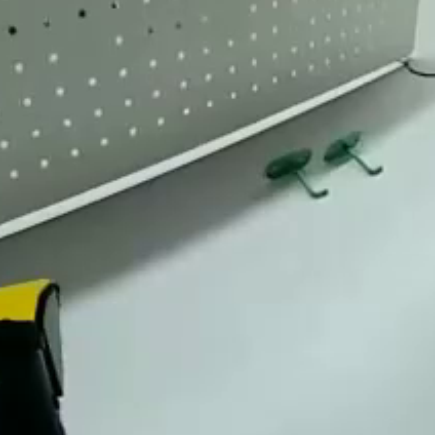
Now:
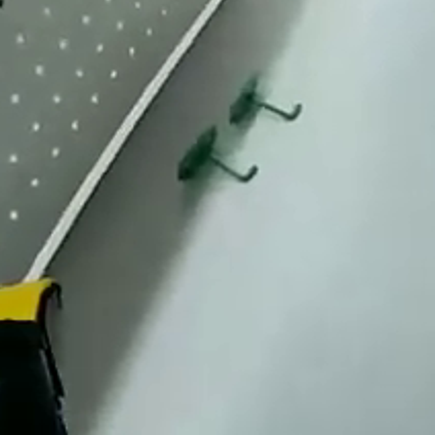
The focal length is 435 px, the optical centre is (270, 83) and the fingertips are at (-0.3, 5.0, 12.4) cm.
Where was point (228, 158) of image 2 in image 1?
[309, 177]
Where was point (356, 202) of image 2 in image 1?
[391, 242]
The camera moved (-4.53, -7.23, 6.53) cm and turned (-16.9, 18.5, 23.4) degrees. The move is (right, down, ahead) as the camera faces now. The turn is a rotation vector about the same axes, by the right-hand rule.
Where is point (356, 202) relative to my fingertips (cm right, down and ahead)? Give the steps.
In image 1: (391, 242)
Lens distortion: noticeable, but triangulation still works here
Without the rotation = (391, 242) rotated by (16.9, -18.5, -23.4) degrees = (271, 78)
Disparity in y = 78 − 202 = -124 px
Pixels from centre = 78 − 83 = -5 px
Depth = (focal length × move down − pixels from centre × move ahead) / disparity = (435 × (-7.23) − (-5) × 6.53) / (-124) = (-3145.05 − (-32.65)) / (-124) = -3112.4 / (-124) = 25.1 cm
Right of the camera ≈ 5.2 cm
Down from the camera ≈ 7.1 cm
Offset = (right, down, depth) − fingertips = (5.2, 7.1, 25.1) − (-0.3, 5.0, 12.4) = (5.5, 2.1, 12.7) cm
Is that point where the fingertips would close? no
